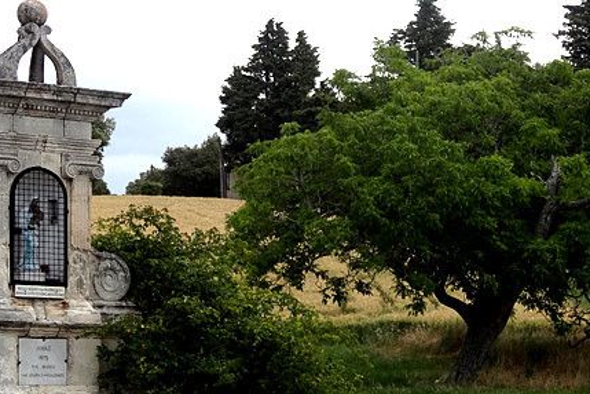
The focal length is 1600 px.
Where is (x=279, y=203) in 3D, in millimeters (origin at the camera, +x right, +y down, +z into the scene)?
(-359, 147, 38286)

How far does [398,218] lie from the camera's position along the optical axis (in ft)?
120

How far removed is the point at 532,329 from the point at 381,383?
680cm

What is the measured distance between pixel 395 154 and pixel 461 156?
1535 millimetres

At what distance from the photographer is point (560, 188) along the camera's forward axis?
38.5 metres

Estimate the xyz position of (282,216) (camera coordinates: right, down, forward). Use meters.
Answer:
(-0.29, 0.48, 38.35)

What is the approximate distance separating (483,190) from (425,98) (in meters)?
3.94

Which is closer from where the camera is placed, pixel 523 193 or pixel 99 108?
pixel 99 108

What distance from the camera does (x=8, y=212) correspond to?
15881 millimetres

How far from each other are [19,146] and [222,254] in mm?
2603

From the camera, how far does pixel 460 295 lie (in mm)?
52137

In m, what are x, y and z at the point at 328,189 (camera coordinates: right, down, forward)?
(0.79, -0.18, 38.43)

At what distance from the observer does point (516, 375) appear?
37918mm

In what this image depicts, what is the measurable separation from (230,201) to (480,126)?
136ft

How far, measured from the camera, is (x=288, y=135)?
39.3 m

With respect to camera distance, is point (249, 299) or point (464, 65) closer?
point (249, 299)

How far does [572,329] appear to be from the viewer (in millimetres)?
40572

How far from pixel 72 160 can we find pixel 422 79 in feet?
85.3

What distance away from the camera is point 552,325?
1692 inches

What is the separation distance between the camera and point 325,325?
17.8 meters

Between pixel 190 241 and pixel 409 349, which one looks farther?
pixel 409 349
